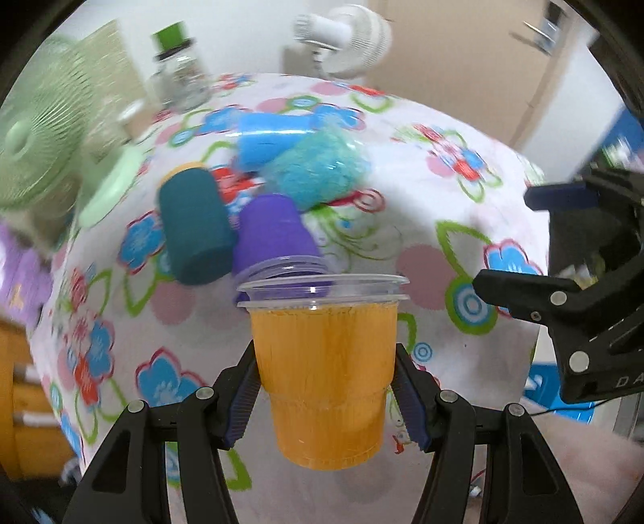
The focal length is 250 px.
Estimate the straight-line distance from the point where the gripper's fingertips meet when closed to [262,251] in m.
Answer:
0.065

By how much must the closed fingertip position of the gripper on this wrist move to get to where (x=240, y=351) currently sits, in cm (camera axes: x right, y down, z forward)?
(-6.8, 2.3, 5.8)

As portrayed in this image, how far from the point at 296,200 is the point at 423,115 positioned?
0.263m

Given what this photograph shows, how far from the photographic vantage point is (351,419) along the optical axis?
0.269 ft

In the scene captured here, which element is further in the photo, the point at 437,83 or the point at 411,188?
the point at 437,83

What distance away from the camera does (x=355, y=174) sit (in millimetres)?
189

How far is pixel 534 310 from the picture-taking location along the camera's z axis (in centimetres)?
6.9

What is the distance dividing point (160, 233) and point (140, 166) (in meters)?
0.177

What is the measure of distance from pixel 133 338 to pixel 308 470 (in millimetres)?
207

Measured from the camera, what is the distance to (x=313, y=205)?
20.8 cm

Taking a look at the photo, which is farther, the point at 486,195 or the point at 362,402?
the point at 486,195

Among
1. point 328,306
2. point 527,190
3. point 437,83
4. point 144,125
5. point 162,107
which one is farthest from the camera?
point 437,83

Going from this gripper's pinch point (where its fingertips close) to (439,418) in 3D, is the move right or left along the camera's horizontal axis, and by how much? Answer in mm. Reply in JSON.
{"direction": "right", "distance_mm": 38}

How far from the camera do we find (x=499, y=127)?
905 mm

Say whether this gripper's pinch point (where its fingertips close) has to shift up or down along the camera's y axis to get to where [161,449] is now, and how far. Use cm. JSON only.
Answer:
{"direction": "down", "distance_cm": 2.2}

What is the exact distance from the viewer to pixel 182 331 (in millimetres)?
195

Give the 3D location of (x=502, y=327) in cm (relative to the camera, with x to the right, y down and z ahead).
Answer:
(16.3, 4.3, 18.1)

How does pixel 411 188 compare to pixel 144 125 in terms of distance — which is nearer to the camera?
pixel 411 188

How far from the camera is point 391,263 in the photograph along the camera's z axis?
20.7 cm

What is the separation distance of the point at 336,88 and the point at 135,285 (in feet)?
1.335

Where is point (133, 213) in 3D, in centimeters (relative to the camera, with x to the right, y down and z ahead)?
(-25.5, -8.9, 25.1)

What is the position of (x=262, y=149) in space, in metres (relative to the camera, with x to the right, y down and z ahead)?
(-0.058, -0.125, 0.207)

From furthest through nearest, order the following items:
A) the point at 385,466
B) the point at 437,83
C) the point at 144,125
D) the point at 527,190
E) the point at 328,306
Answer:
the point at 437,83 > the point at 144,125 > the point at 385,466 > the point at 527,190 > the point at 328,306

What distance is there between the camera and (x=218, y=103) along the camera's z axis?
1.080 feet

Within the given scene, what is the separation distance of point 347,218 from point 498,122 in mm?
1385

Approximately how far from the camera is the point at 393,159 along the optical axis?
0.251 metres

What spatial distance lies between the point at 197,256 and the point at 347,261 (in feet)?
0.402
